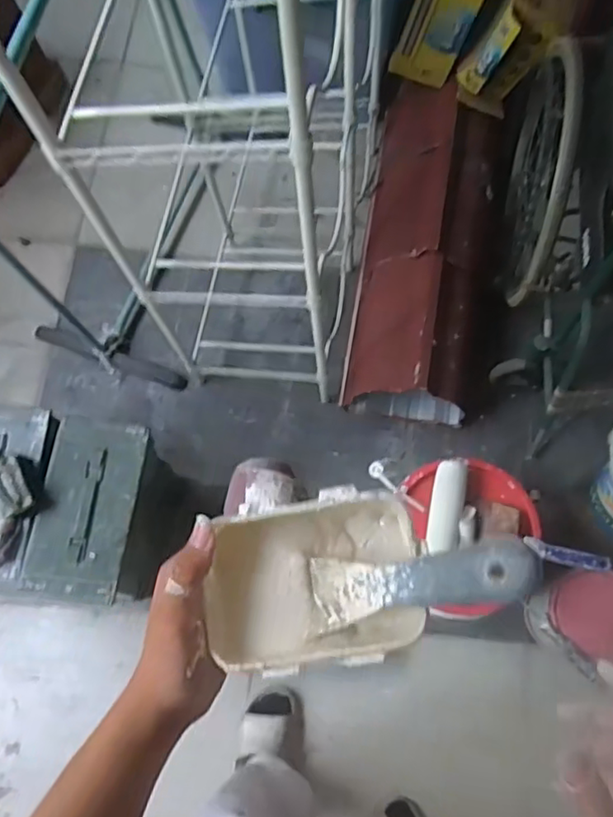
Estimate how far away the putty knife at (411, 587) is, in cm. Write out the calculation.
Opposite edges: (310, 597), (541, 570)
True size across the line of sight ≈ 13.7 cm
Apparent size = √((541 - 310)² + (597 - 570)²) = 233 px
Focal length ≈ 620 px
Depth = focal length × true size / apparent size = 620 × 13.7 / 233 = 36.5 cm
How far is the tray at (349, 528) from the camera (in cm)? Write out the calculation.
Opposite edges: (204, 613), (426, 613)
True size across the line of sight ≈ 14.2 cm
Apparent size = 426 - 204 = 222 px
Depth = focal length × true size / apparent size = 620 × 14.2 / 222 = 39.7 cm
